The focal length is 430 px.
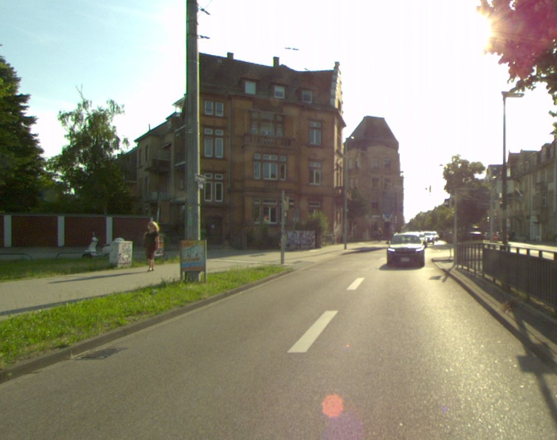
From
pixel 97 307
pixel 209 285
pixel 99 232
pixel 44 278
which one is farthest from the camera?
pixel 99 232

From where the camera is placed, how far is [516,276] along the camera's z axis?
7.43 m

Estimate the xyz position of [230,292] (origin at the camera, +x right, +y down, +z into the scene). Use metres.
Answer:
(-1.10, 1.96, 12.08)

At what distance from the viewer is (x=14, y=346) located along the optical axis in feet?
23.3

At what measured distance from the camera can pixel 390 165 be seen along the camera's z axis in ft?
254

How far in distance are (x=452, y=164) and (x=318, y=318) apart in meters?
56.5

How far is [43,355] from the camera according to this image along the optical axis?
6.77 m

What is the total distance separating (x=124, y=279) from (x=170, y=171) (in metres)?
41.5

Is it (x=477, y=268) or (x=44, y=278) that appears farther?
(x=44, y=278)

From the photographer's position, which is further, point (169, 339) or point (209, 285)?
point (209, 285)

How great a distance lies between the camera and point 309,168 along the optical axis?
4006 cm

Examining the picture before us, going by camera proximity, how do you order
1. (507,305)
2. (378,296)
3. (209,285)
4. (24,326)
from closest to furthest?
1. (507,305)
2. (24,326)
3. (378,296)
4. (209,285)

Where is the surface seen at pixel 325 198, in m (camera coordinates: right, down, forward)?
(4.82, -2.04, 40.44)

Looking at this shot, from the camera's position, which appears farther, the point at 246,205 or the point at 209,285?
the point at 246,205

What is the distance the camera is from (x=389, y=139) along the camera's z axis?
72.2 m

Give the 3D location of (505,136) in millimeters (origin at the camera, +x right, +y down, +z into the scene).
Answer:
(5299, -1997, 9101)

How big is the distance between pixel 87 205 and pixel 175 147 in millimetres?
12422

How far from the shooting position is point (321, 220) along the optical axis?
34.1m

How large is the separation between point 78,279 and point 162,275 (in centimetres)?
230

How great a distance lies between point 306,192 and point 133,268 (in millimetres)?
24056

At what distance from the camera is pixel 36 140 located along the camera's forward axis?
59.1 m

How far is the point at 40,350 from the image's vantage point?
6947mm

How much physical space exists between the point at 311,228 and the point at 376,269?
15.3 metres
